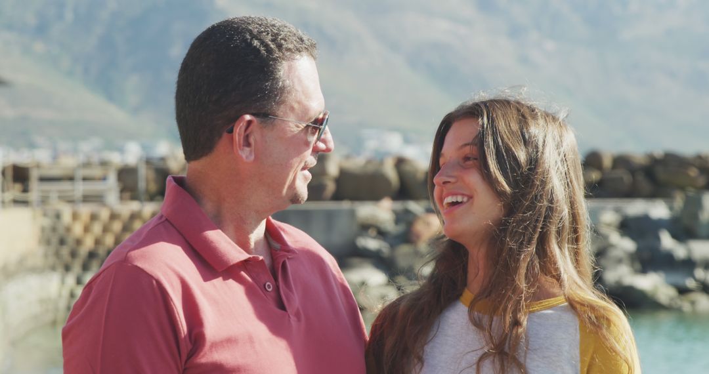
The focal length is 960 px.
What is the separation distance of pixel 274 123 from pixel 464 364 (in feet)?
2.83

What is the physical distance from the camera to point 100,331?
2.08 m

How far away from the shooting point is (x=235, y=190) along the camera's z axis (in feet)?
8.09

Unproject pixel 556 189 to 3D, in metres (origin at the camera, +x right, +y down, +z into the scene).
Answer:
(0.58, 0.01, 2.76)

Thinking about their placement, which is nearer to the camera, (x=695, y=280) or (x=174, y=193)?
(x=174, y=193)

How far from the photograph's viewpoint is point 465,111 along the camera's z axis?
2867 mm

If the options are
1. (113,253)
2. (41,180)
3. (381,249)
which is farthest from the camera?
(41,180)

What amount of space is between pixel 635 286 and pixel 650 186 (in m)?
7.30

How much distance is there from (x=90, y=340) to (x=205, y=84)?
2.15 ft

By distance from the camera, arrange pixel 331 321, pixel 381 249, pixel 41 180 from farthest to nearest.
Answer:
pixel 41 180 → pixel 381 249 → pixel 331 321

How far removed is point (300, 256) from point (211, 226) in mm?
436

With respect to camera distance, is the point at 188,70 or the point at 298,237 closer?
the point at 188,70

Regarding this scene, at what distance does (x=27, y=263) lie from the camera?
14367 millimetres

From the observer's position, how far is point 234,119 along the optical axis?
7.73ft

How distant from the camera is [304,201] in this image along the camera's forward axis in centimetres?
268

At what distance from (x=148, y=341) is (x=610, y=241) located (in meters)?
16.3

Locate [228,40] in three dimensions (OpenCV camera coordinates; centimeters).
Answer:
(-30, -35, 231)

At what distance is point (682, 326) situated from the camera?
1507 centimetres

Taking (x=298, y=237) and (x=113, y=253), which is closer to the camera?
(x=113, y=253)

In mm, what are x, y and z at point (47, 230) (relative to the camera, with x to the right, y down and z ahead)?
(-5017, 714, 15758)

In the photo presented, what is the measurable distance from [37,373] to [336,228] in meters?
6.52

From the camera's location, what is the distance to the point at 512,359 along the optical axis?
2.58m

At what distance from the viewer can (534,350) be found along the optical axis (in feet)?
8.48
